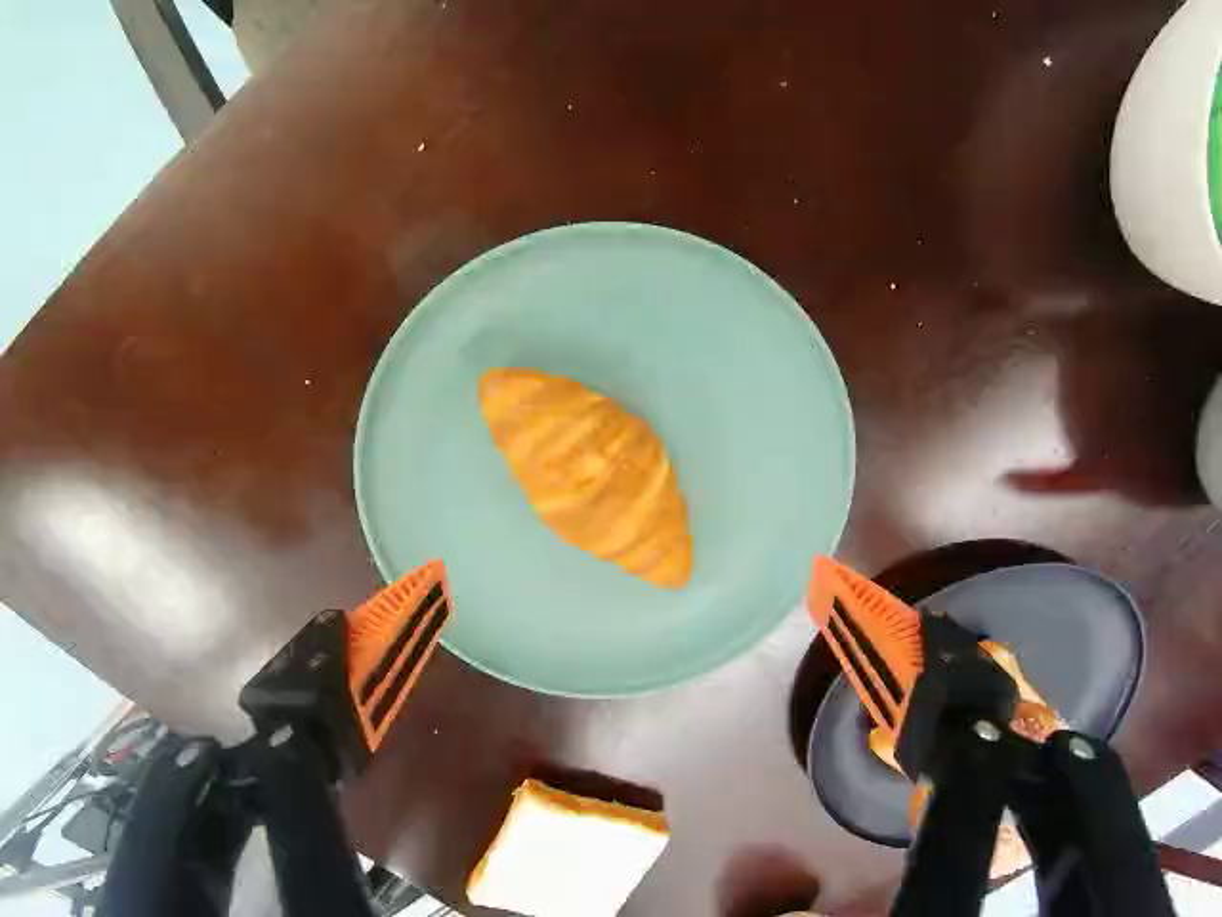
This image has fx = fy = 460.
A grasp on the croissant requires a jaw opening of about 67 millimeters.
At full length, the croissant measures close to 126 millimeters.
Checking the green plate @ (743,383) against the dark plate @ (1125,640), the farther from the camera turns out to be the dark plate.
Going straight from the croissant to the green plate @ (743,383) covers 96 millimeters.
